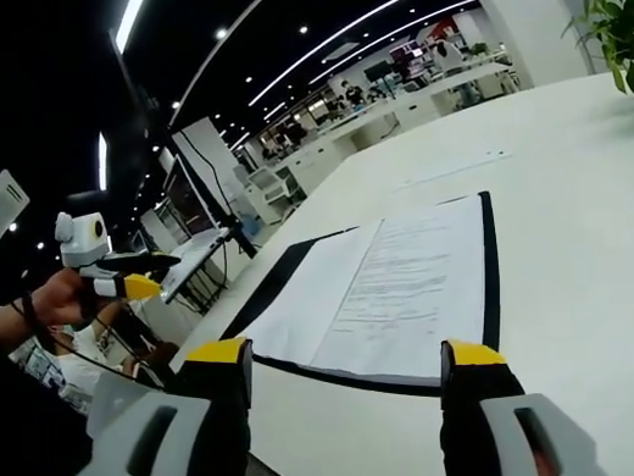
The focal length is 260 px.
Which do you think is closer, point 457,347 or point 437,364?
point 457,347

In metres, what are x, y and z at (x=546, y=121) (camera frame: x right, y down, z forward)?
(0.537, -0.278, 0.379)

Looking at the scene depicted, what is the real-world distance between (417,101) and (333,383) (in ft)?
7.806

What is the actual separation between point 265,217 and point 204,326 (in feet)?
10.906

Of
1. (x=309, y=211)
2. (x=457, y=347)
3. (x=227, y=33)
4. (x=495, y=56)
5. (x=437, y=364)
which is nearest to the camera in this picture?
(x=457, y=347)

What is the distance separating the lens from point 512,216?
269mm

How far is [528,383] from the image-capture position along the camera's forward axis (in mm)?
122

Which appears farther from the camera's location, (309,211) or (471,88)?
(471,88)

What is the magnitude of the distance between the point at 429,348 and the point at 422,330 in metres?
0.025

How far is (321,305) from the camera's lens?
1.203 feet

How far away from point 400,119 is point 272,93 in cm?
415.8

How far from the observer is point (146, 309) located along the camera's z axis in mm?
1536

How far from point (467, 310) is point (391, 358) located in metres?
0.086

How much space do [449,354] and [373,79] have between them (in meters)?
5.863

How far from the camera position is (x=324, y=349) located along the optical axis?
285mm

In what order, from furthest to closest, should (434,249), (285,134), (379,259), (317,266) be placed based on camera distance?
(285,134)
(317,266)
(379,259)
(434,249)

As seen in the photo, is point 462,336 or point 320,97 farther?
point 320,97

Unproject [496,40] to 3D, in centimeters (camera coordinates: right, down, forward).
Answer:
(432.6, -494.9, 377.7)

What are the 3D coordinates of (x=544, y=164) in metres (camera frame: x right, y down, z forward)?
(0.378, -0.124, 0.294)

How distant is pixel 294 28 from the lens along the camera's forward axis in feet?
11.160

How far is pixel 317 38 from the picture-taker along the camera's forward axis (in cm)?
401.4

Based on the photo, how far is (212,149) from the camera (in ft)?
14.615

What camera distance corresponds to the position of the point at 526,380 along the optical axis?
0.125 meters
